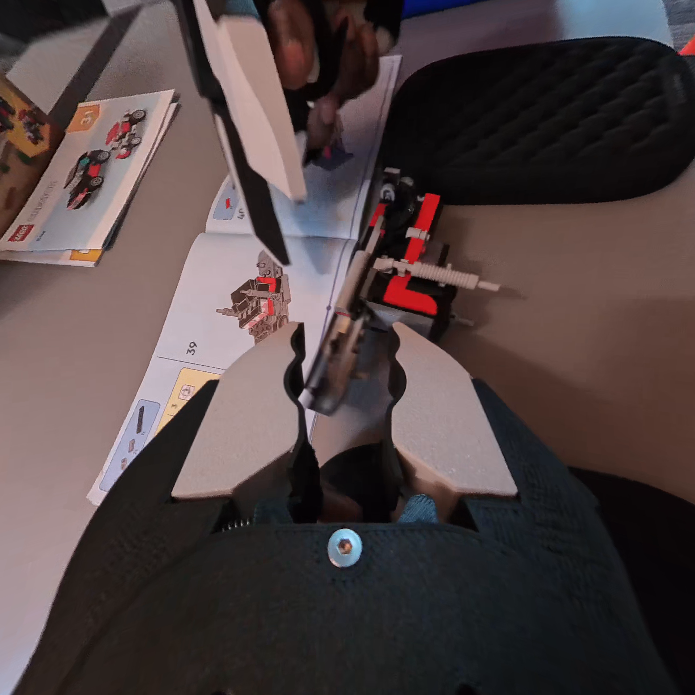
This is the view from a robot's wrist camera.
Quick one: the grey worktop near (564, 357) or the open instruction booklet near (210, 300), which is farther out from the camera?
The open instruction booklet.
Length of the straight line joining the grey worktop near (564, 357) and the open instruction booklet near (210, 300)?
Approximately 9 inches.
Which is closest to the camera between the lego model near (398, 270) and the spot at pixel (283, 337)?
The spot at pixel (283, 337).
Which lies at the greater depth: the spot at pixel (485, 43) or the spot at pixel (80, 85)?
The spot at pixel (80, 85).
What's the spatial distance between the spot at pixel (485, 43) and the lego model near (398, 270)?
Approximately 10 inches.
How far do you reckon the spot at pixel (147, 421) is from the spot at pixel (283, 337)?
Approximately 5 inches.
